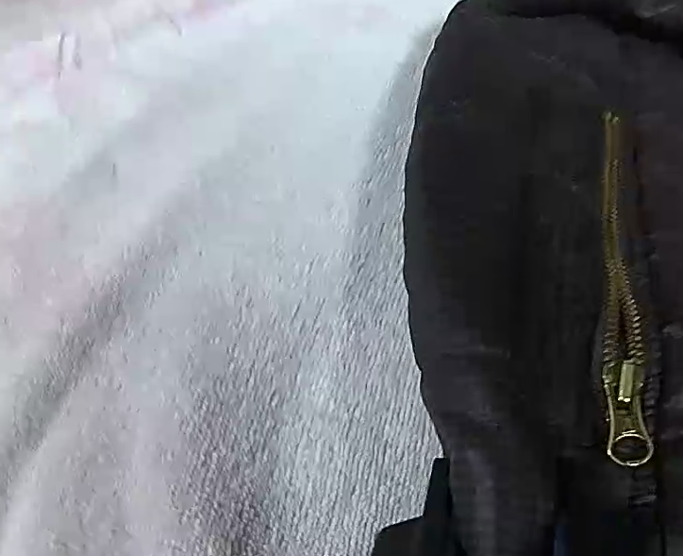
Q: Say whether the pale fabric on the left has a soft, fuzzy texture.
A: Yes, it does
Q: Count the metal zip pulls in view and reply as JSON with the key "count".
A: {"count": 1}
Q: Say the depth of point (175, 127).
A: I'd estimate 21.0 cm.
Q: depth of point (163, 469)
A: Close to 13.3 cm.
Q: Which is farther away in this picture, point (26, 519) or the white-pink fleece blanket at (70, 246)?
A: The white-pink fleece blanket at (70, 246), it's more distant.
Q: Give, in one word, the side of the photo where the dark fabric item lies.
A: Right
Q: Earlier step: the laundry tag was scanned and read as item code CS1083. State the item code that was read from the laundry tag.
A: CS1083
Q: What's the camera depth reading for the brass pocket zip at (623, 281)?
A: Depth: 15.0 cm.
